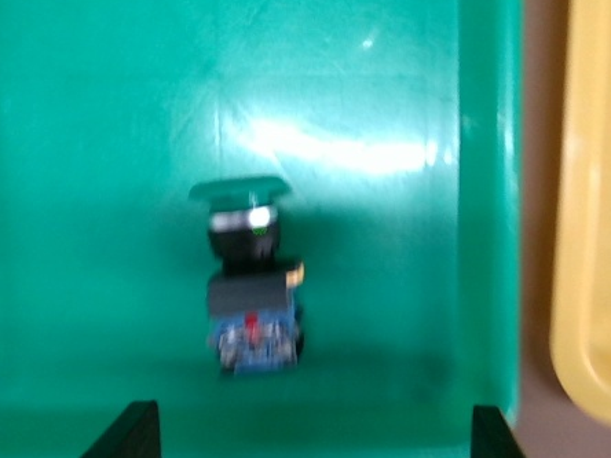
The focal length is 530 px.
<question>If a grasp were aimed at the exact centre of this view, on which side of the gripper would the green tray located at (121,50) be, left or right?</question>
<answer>left</answer>
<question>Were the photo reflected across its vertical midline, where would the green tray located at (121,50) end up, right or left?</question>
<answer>right</answer>
